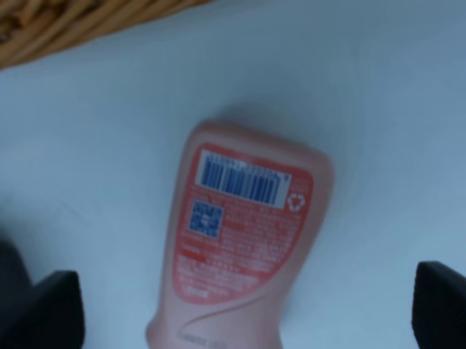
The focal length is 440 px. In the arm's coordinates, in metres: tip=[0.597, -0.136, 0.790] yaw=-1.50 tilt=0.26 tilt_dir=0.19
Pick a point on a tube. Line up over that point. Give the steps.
Tube: at (245, 232)
Where the gripper would land: (247, 250)
Error right in the picture: about -0.002 m
Error up in the picture: about 0.006 m
Picture right, in the arm's axes = (cos(yaw), sin(yaw)) = (cos(-1.50), sin(-1.50)) = (0.071, -0.997)
Picture up, in the arm's axes = (-sin(yaw), cos(yaw)) = (0.997, 0.071)
Move = error right * picture right + error up * picture up = -0.002 * (0.071, -0.997) + 0.006 * (0.997, 0.071) = (0.006, 0.002) m
New position = tip + move = (0.597, -0.136) + (0.006, 0.002) = (0.603, -0.134) m
Distance to move = sqrt(0.006^2 + 0.002^2) = 0.006 m
Lined up already (within 0.02 m)? 0.006 < 0.02, so yes
